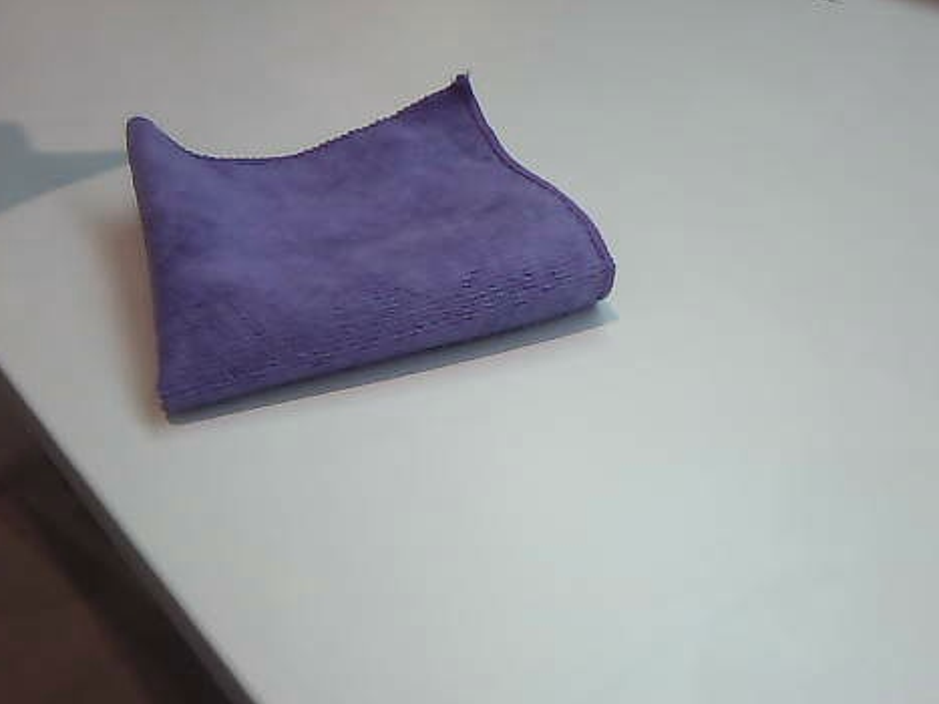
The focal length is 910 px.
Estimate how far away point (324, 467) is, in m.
0.265
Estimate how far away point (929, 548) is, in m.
0.247
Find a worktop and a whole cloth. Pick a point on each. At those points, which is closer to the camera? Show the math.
Worktop: at (783, 471), depth: about 26.7 cm
Whole cloth: at (362, 240), depth: about 33.1 cm
Comparison: 26.7 < 33.1
Answer: worktop
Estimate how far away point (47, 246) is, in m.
0.350
